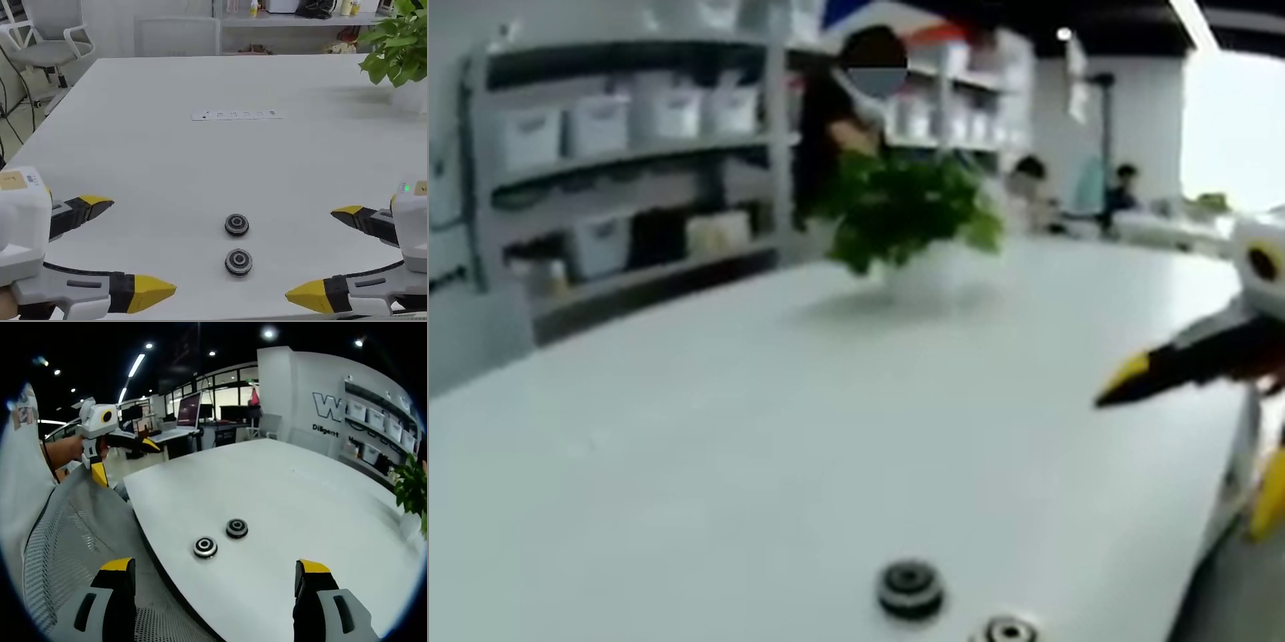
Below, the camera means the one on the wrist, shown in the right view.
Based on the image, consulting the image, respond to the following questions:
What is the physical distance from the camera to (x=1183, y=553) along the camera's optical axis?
0.312m

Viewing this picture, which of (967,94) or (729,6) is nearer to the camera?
(729,6)

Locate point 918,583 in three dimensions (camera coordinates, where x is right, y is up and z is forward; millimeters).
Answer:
(36, -160, 299)

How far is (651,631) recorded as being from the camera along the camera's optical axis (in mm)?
295

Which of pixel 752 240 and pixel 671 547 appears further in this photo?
pixel 752 240

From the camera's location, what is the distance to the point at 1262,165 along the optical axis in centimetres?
373.4

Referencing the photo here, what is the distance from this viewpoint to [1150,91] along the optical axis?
171.48 inches

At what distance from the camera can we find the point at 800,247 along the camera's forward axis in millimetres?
2565

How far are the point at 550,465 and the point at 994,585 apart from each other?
50.3 centimetres

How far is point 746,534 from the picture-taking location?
39.1cm

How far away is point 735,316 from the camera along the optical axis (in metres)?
1.065

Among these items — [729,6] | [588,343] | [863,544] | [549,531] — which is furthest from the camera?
[729,6]

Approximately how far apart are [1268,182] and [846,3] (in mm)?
3862

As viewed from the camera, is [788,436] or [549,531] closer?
[549,531]

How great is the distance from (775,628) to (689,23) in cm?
263.8

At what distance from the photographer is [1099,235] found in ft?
6.990

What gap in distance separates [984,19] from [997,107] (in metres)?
1.023

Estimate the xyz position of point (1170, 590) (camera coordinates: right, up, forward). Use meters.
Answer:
(0.211, -0.173, 0.280)

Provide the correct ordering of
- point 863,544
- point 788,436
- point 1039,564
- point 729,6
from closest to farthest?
point 1039,564 < point 863,544 < point 788,436 < point 729,6

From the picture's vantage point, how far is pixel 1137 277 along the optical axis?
1.236m

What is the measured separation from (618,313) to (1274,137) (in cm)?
531.7

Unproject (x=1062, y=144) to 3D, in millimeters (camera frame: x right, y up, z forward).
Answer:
(1838, 1747, 4618)

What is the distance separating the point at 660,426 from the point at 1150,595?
54.0 cm
